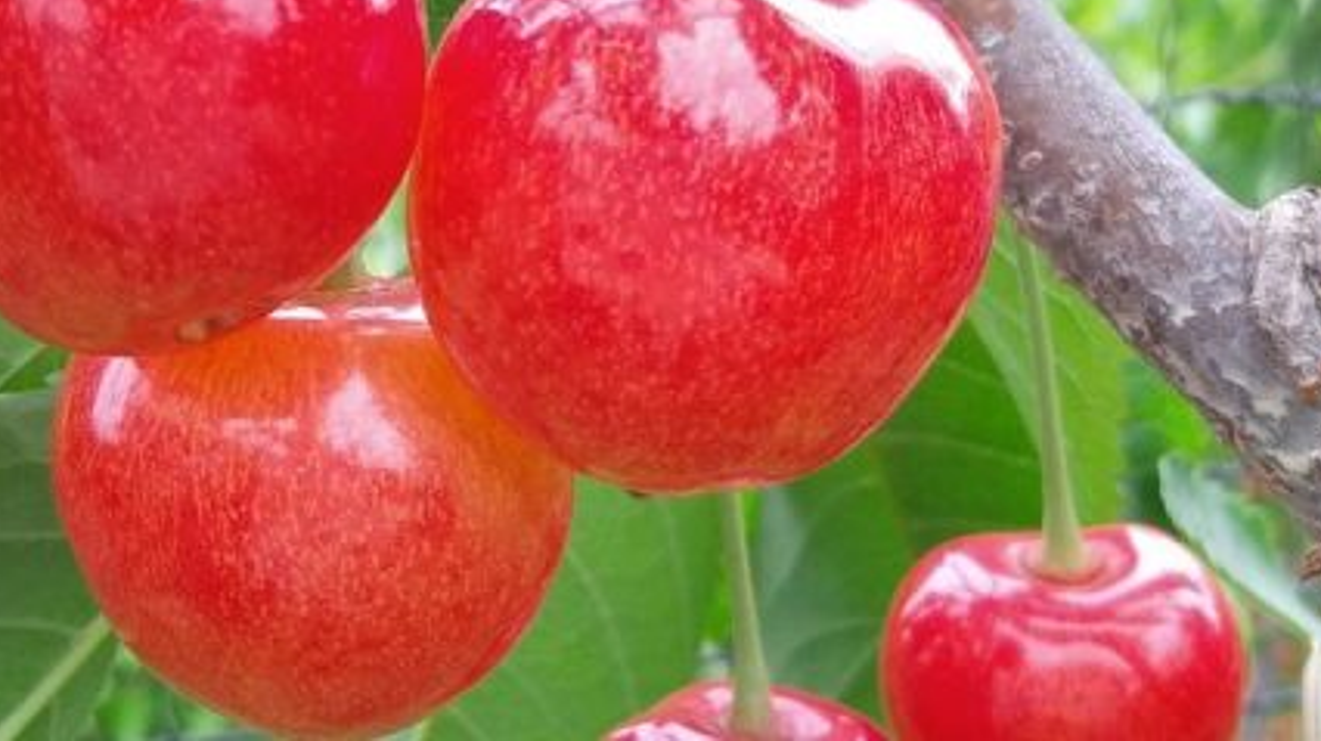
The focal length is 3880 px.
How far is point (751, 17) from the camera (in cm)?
16.5
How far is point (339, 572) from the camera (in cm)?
17.5
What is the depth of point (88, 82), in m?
0.161
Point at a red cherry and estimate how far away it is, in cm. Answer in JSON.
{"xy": [702, 206], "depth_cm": 16.2}
